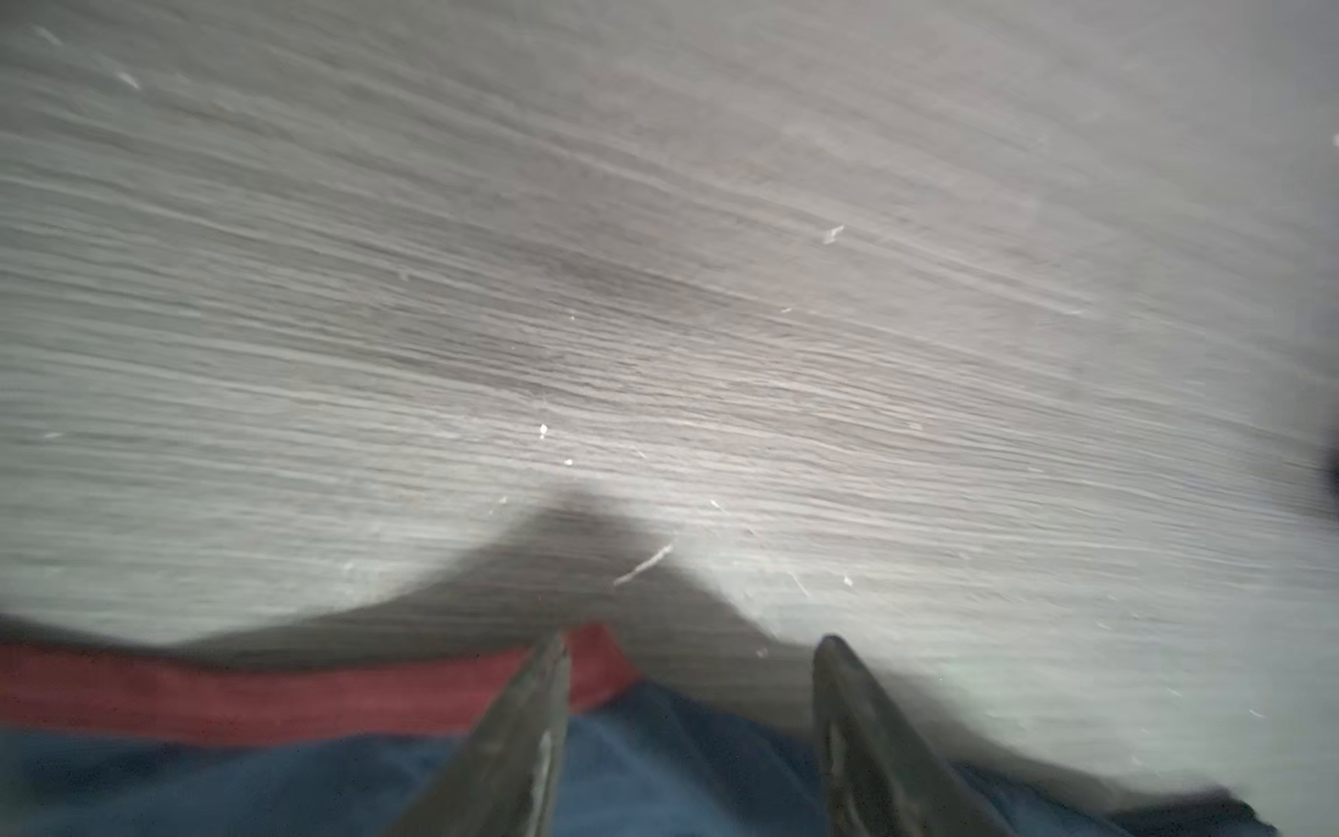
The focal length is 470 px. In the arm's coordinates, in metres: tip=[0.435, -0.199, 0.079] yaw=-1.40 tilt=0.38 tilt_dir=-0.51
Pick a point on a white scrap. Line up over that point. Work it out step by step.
White scrap: at (667, 547)
Where the gripper would land: (626, 529)
Offset right in the picture ≈ 0.014 m
Offset up in the picture ≈ -0.007 m
Picture right, in the arm's axes = (cos(yaw), sin(yaw)) = (cos(-1.40), sin(-1.40)) = (0.170, -0.985)
Picture up, in the arm's axes = (-sin(yaw), cos(yaw)) = (0.985, 0.170)
Move = offset right × picture right + offset up × picture up = 0.014 × (0.170, -0.985) + (-0.007) × (0.985, 0.170) = (-0.005, -0.015) m
Target = tip + move = (0.435, -0.199) + (-0.005, -0.015) = (0.430, -0.214) m
Distance to move = √((-0.005)² + (-0.015)²) = 0.016 m
Already lined up (within 0.02 m)? 0.016 < 0.02, so yes
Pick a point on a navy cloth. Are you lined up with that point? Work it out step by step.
Navy cloth: at (258, 792)
Where the gripper would land: (626, 529)
Offset right in the picture ≈ -0.105 m
Offset up in the picture ≈ -0.053 m
Picture right, in the arm's axes = (cos(yaw), sin(yaw)) = (cos(-1.40), sin(-1.40)) = (0.170, -0.985)
Picture up, in the arm's axes = (-sin(yaw), cos(yaw)) = (0.985, 0.170)
Move = offset right × picture right + offset up × picture up = -0.105 × (0.170, -0.985) + (-0.053) × (0.985, 0.170) = (-0.070, 0.094) m
Target = tip + move = (0.435, -0.199) + (-0.070, 0.094) = (0.365, -0.105) m
Distance to move = √((-0.070)² + 0.094²) = 0.117 m
Lined up (within 0.02 m)? 0.117 ≥ 0.02, so no
